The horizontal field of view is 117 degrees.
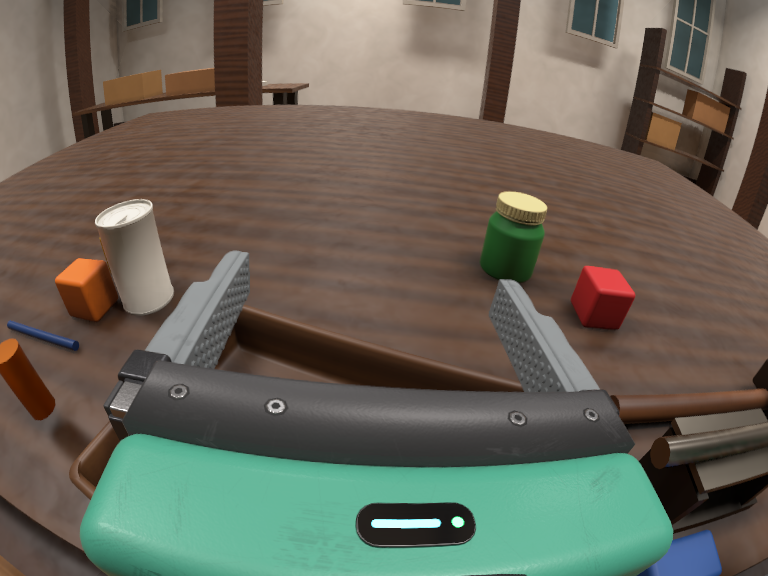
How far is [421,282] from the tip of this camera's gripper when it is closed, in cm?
24.1

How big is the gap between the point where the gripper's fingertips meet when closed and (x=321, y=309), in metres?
0.198

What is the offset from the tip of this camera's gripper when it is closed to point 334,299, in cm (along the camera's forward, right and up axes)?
(20.3, -4.5, -1.3)

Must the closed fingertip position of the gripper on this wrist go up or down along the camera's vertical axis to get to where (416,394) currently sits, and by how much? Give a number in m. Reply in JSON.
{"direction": "down", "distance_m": 0.024}

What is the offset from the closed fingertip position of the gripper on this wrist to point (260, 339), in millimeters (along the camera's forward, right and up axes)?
(115, -92, -41)

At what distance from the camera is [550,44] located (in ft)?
13.564

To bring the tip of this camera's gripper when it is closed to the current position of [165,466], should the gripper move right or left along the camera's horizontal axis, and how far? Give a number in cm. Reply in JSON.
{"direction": "left", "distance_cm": 3.3}

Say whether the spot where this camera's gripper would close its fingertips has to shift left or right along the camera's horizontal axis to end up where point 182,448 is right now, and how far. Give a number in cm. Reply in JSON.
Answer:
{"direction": "left", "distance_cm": 3.1}

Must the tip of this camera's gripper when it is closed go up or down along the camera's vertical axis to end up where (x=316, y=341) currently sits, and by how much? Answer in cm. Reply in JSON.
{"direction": "down", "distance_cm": 3.9}

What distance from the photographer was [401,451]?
0.210 feet

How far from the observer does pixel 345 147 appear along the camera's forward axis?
33.48 inches

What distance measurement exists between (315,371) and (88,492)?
182mm

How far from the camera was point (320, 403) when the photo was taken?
0.072 meters

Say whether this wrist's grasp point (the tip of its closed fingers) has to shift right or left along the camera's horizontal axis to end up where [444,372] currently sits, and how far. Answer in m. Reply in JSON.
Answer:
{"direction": "right", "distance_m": 0.043}

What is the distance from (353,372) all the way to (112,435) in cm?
16.9

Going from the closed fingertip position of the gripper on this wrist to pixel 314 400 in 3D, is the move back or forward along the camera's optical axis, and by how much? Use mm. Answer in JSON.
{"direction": "back", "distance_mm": 93}

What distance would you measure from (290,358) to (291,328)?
0.108 ft

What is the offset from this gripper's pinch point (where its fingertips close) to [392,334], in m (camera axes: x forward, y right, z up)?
(0.167, 0.011, -0.042)

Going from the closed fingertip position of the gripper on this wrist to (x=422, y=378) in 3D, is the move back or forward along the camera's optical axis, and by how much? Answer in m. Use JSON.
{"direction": "forward", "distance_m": 0.080}

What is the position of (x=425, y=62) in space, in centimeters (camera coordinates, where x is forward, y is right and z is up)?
(451.8, 57.0, 309.7)
